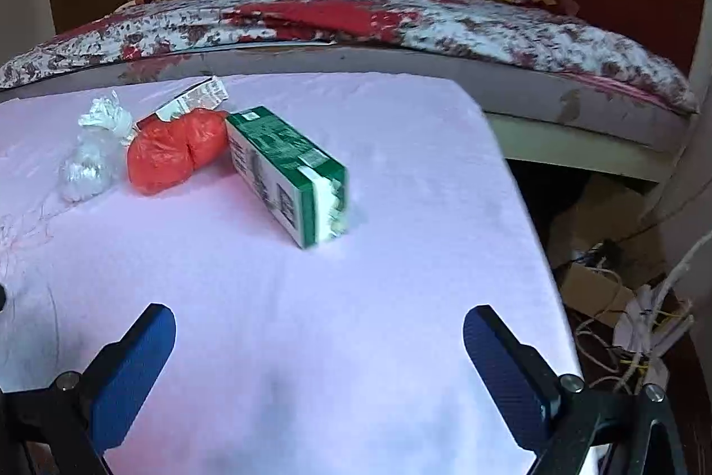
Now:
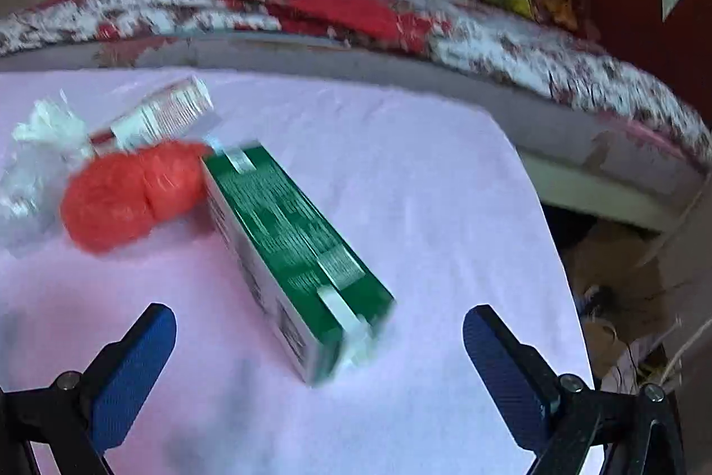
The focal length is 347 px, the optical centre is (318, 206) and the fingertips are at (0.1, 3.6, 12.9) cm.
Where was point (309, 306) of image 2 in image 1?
[293, 175]
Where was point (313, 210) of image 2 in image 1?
[297, 133]
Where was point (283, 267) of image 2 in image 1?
[278, 160]
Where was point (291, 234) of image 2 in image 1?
[283, 145]
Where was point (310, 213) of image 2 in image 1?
[295, 135]
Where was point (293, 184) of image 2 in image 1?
[285, 123]
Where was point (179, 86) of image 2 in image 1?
[202, 84]
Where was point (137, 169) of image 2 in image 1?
[181, 127]
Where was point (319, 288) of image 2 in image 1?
[299, 167]
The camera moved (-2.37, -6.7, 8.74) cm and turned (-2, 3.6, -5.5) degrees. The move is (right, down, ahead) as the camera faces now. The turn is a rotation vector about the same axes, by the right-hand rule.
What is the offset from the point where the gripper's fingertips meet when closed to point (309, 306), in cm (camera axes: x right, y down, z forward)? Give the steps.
Match in image 1: (293, 175)
Lens distortion: small
With the camera's turn undone = (293, 175) rotated by (2, -3.6, 5.5) degrees = (275, 159)
Disparity in y = 159 - 306 = -147 px
Pixels from centre = 159 - 206 = -47 px
Depth = (focal length * move down - pixels from centre * move ahead) / disparity = (347 * (-6.7) - (-47) * 8.74) / (-147) = (-2324.9 - (-410.78)) / (-147) = -1914.12 / (-147) = 13.0 cm
Right of the camera: about -0.3 cm
Down from the camera: about 3.9 cm
From the fingertips = (right, down, depth) - fingertips = (-0.3, 3.9, 13.0) - (0.1, 3.6, 12.9) = (-0.4, 0.3, 0.1) cm
Between the fingers? yes
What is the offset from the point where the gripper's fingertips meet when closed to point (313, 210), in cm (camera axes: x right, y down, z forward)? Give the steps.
Match in image 1: (297, 133)
Lens distortion: small
With the camera's turn undone = (297, 133) rotated by (2, -3.6, 5.5) degrees = (283, 117)
Disparity in y = 117 - 210 = -93 px
Pixels from centre = 117 - 206 = -89 px
Depth = (focal length * move down - pixels from centre * move ahead) / disparity = (347 * (-6.7) - (-89) * 8.74) / (-93) = (-2324.9 - (-777.86)) / (-93) = -1547.04 / (-93) = 16.6 cm
Right of the camera = (x - centre x) * depth / focal length = (313 - 318) * 16.6 / 347 = -0.2 cm
Down from the camera = (y - centre y) * depth / focal length = (210 - 206) * 16.6 / 347 = 0.2 cm
From the fingertips = (right, down, depth) - fingertips = (-0.2, 0.2, 16.6) - (0.1, 3.6, 12.9) = (-0.3, -3.4, 3.7) cm
Between the fingers? no
